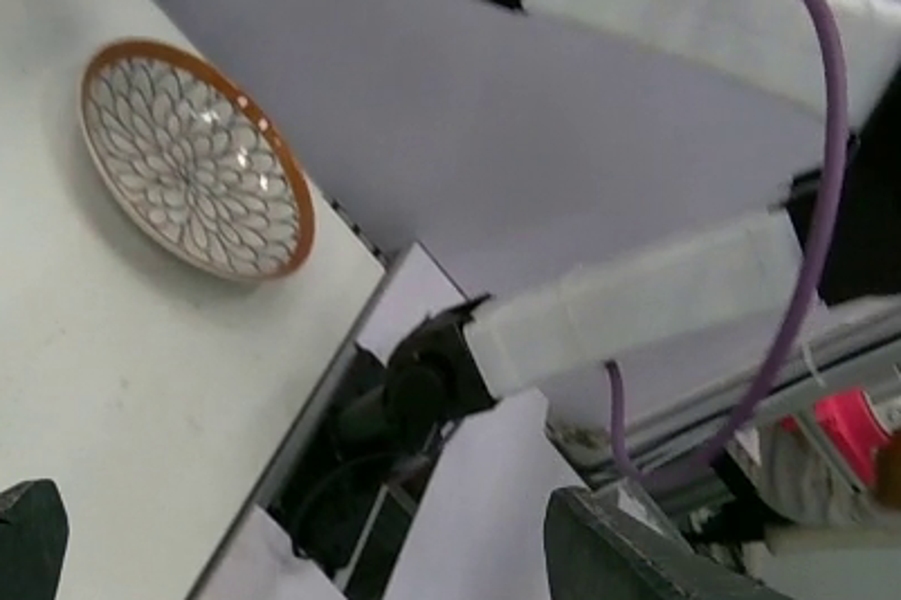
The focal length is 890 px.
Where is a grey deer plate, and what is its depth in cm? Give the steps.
Pixel: (185, 149)
Edges: (92, 60), (298, 267)
Apparent span = sqrt((298 - 92)**2 + (267 - 60)**2) = 292 px
Real span ~ 20.2 cm
Depth = focal length * real span / apparent span = 890 * 20.2 / 292 = 61.6 cm
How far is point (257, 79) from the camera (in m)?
0.81
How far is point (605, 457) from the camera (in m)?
0.91
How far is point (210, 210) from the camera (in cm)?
65.7
